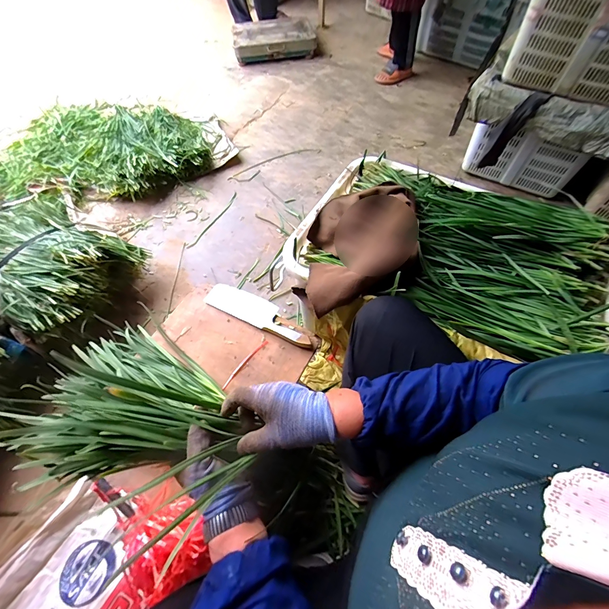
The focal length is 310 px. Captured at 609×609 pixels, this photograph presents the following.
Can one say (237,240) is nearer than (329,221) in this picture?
No

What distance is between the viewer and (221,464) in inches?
15.24

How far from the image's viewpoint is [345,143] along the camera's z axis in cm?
155.4

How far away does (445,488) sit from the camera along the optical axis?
0.908 feet

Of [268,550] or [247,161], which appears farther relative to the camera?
[247,161]

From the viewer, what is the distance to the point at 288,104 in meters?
1.795

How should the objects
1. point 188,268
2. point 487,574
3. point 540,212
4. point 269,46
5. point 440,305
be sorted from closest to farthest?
1. point 487,574
2. point 440,305
3. point 540,212
4. point 188,268
5. point 269,46

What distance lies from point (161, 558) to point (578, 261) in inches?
37.85

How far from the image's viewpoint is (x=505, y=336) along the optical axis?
0.580m

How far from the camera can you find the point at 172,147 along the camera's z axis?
1362 millimetres

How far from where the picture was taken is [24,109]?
1.698 m

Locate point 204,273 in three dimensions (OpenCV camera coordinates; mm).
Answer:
(-364, -113, 1137)

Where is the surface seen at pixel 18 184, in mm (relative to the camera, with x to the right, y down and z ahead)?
(-1171, -489, 1274)

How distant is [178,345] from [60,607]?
23.44 inches

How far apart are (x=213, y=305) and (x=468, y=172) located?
133.7 centimetres

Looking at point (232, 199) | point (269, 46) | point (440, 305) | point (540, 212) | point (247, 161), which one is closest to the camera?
point (440, 305)

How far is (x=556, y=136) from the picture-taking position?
3.685 feet

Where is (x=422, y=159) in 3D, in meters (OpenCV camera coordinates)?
(0.570, -0.705, 1.519)

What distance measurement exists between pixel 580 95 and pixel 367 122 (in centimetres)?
87.4

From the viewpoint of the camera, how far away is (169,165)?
4.448 ft

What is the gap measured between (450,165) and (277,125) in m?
0.917

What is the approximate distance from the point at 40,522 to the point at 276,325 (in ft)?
2.363

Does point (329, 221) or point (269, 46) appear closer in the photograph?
point (329, 221)
